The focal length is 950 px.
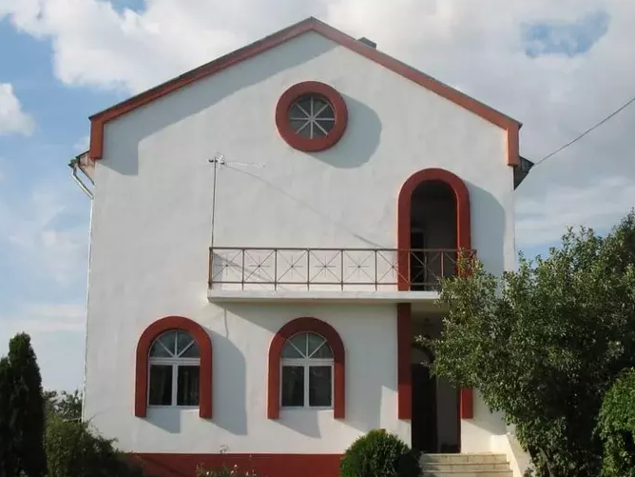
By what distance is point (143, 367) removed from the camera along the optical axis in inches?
784

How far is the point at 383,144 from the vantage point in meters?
21.0

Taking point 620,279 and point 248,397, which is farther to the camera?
point 248,397

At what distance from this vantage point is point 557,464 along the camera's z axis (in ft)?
53.1

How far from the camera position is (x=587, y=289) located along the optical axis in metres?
15.1

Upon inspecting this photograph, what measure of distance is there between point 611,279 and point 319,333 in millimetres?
6811

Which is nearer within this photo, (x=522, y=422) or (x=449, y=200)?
(x=522, y=422)

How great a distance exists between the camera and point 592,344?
598 inches

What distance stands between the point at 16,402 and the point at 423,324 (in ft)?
29.1

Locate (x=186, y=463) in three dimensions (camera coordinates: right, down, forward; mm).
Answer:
(-2659, 4577, 19588)

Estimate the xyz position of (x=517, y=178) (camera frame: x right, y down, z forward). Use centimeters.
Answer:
(458, -138, 2167)

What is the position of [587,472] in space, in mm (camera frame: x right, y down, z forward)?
(4640, 4017, 16030)

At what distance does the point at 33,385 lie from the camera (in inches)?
743

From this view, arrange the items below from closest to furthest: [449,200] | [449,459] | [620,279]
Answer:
[620,279], [449,459], [449,200]

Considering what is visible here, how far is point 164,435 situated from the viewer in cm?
1973

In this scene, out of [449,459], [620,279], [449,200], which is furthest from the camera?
[449,200]

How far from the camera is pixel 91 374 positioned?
65.4ft

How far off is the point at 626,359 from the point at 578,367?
49.3 inches

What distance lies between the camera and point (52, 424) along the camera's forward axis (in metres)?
18.1

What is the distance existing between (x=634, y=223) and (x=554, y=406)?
37.1 ft

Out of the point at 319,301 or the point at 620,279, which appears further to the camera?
the point at 319,301

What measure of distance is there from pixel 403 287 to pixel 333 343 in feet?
6.24

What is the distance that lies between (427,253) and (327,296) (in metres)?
3.36
